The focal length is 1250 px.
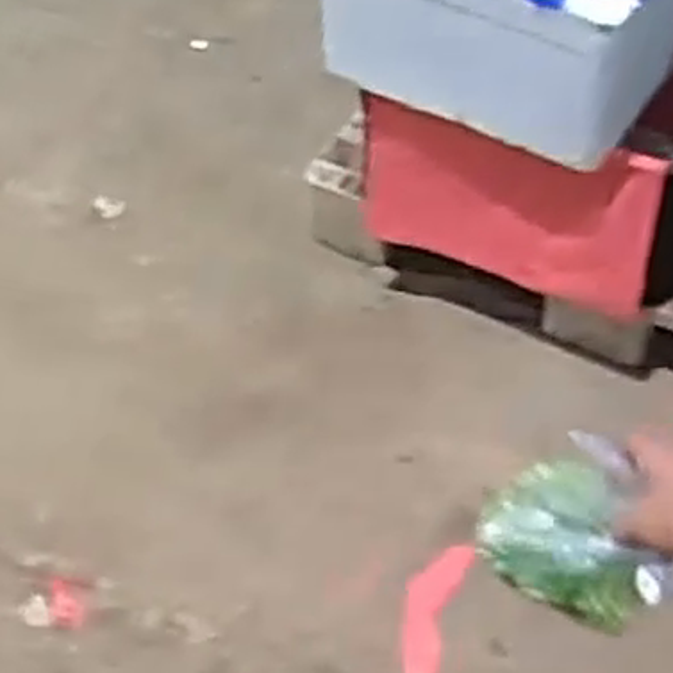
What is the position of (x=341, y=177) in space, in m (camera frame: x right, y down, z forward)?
(0.008, -0.241, 1.883)

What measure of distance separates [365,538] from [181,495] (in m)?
0.262

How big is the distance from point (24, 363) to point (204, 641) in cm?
56.5

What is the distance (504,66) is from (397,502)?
615 mm

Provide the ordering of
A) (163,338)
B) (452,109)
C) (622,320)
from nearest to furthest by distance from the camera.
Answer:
(452,109), (622,320), (163,338)

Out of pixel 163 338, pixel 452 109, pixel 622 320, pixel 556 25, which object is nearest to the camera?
pixel 556 25

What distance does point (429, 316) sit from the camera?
79.55 inches

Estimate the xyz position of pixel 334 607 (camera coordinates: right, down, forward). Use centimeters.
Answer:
(-0.3, 34.7, 163.0)

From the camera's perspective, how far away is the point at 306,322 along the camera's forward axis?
79.29 inches

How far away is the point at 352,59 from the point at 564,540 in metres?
0.844

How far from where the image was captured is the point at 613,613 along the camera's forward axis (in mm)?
876

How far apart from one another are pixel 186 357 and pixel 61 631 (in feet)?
1.586

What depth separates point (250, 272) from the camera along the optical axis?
2.077m

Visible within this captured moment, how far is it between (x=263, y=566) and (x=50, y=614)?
28.2cm

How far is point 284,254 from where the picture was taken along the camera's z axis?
6.918ft

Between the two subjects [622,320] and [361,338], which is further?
[361,338]

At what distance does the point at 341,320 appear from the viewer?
2.025 metres

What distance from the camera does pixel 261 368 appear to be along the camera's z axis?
6.341ft

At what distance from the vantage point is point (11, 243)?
207.6 centimetres

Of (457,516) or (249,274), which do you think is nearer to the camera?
(457,516)

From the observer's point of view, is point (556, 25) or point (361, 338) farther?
point (361, 338)

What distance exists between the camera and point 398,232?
1773 mm

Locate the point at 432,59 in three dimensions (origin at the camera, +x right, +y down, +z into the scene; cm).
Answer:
(11.8, -33.9, 151.9)
